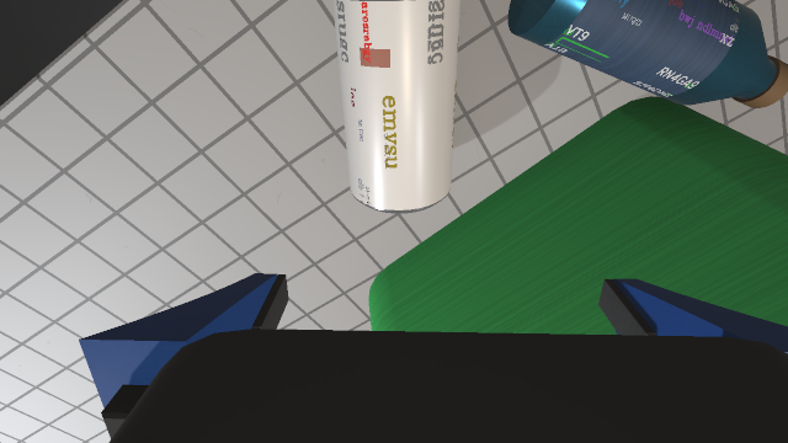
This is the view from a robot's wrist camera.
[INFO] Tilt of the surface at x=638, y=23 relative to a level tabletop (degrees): 5°
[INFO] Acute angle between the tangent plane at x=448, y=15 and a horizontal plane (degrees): 45°
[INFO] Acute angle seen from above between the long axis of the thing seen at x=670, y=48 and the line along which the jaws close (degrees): 21°
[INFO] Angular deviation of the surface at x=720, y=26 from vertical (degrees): 65°
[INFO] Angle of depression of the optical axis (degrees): 56°
